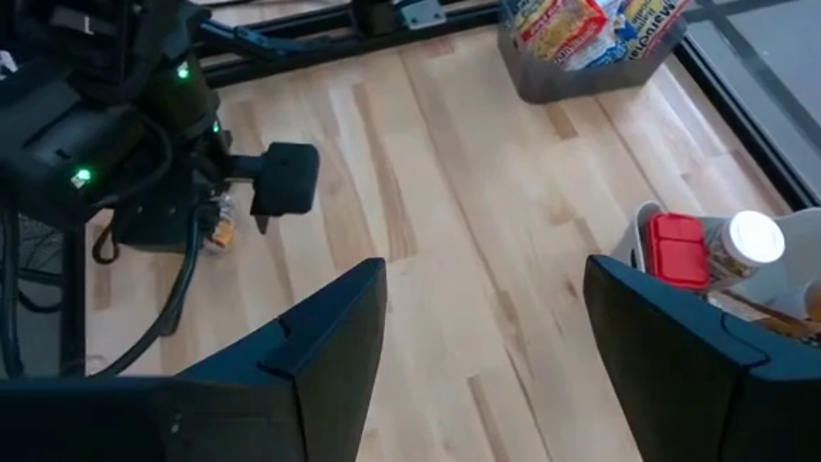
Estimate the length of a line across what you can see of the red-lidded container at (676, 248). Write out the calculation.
Physical span ≈ 5.0 cm
Opposite edges: (646, 252), (706, 252)
Span in pixels = 706 - 646 = 60 px
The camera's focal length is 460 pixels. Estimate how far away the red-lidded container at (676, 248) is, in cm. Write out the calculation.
Depth = focal length × physical span / span in pixels = 460 × 5.0 / 60 = 38.3 cm
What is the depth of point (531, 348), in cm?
43.2
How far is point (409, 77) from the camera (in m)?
0.579
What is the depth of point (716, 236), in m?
0.394
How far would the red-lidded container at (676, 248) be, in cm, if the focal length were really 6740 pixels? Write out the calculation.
Depth = focal length × physical span / span in pixels = 6740 × 5.0 / 60 = 561.7 cm
